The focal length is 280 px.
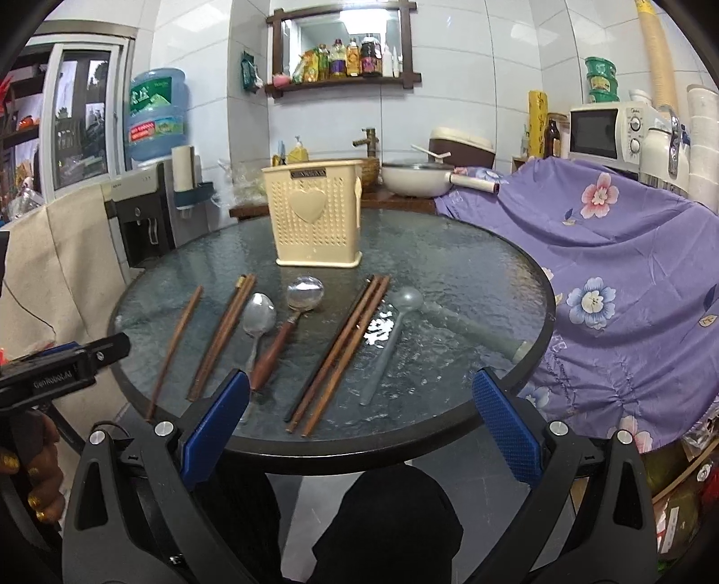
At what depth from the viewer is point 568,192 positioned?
2.336 ft

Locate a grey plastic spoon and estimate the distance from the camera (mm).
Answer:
(393, 333), 274 mm

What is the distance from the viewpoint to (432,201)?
0.94 meters

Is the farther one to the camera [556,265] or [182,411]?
[556,265]

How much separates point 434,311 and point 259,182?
992 millimetres

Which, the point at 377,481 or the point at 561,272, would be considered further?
the point at 561,272

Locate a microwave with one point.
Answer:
(602, 135)

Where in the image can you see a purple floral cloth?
(620, 270)

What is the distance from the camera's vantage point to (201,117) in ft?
2.83

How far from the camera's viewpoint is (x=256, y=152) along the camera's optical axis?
3.783ft

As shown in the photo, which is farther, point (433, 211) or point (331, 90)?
point (331, 90)

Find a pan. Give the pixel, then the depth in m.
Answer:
[418, 180], 0.896 m

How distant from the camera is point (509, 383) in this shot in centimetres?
19.9

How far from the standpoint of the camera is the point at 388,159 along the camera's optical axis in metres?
1.27

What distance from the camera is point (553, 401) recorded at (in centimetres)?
54.5

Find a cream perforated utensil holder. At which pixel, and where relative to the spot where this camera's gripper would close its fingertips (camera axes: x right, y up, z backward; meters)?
(316, 211), offset (-0.062, 0.148, -0.253)

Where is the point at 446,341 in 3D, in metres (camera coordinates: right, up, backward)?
(0.086, -0.050, -0.259)

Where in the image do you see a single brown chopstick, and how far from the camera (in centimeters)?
(179, 328), 27.4 centimeters

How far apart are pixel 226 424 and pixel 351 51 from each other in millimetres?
1457

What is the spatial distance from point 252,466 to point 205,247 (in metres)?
0.54

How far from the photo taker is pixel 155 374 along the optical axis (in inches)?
8.27

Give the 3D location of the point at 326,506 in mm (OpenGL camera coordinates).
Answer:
(-99, -652, -642)

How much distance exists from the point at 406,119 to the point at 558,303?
1099 millimetres
